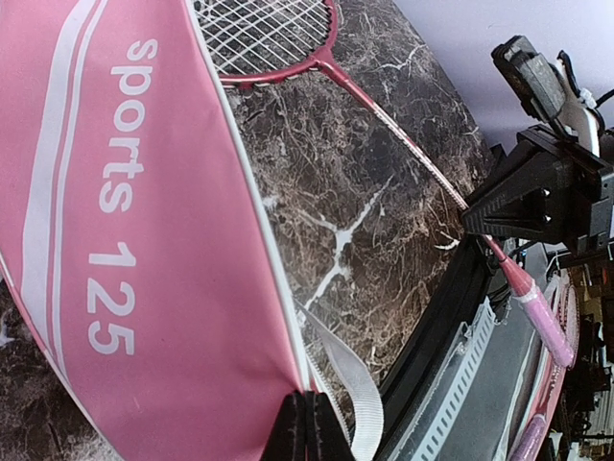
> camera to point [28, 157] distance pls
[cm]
10.7 cm.
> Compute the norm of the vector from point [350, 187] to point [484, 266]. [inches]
9.4 in.
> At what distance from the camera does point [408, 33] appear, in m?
0.443 m.
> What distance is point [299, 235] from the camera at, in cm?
23.2 cm.
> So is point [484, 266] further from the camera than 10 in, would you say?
Yes.
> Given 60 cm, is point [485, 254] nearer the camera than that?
Yes.
